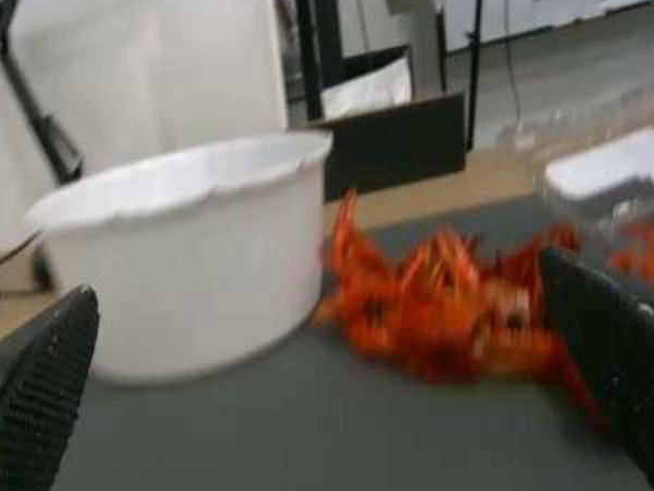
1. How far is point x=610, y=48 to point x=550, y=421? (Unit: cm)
I get 295.4 centimeters.
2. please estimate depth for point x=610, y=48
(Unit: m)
I'd estimate 2.783 meters.
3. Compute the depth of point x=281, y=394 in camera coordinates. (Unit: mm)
The camera is 302 millimeters from point x=281, y=394.
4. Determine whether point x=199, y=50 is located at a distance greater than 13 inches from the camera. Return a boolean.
true
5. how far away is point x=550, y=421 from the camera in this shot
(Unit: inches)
10.0 inches or so.
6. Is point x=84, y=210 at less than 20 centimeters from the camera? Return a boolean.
false
